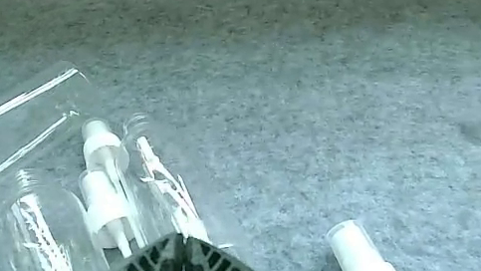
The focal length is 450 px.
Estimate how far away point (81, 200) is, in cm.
24.6
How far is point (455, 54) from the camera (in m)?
0.325
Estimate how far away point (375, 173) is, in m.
0.252
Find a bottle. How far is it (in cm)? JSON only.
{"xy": [56, 263], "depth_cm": 21.6}
